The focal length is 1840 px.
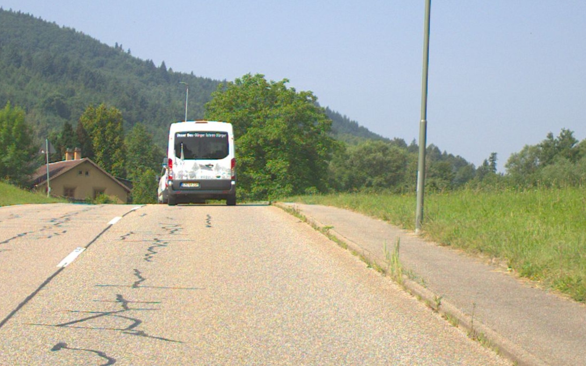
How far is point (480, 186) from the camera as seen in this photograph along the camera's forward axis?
34.1m

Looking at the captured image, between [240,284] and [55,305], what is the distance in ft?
10.2

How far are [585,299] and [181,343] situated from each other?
504 centimetres

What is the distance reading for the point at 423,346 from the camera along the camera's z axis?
13803mm

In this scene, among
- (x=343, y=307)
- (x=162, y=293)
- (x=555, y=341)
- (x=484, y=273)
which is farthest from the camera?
(x=484, y=273)

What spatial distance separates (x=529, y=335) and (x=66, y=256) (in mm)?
10423

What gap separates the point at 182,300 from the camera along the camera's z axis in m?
17.5

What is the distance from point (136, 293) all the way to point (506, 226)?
900 cm

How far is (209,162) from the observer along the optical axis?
5279cm

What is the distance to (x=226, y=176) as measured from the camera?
5270cm

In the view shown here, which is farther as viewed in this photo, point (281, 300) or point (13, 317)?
point (281, 300)

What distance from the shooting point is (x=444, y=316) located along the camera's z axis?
16260 mm

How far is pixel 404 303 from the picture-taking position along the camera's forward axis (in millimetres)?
17460

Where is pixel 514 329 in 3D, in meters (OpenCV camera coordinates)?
(1.72, 1.13, 14.38)

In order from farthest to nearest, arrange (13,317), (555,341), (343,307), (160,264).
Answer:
(160,264) → (343,307) → (13,317) → (555,341)

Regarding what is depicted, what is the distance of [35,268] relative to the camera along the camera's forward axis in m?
21.1

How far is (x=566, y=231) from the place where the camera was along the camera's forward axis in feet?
76.6

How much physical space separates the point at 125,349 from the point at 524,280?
7519mm

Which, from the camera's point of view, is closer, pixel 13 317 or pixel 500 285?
pixel 13 317

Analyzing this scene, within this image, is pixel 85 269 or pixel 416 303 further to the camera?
pixel 85 269

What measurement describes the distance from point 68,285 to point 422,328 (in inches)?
192

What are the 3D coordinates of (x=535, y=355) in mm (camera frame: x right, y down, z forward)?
(1658, 1174, 12684)

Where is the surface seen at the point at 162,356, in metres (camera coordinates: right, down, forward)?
(-0.92, 1.21, 12.95)
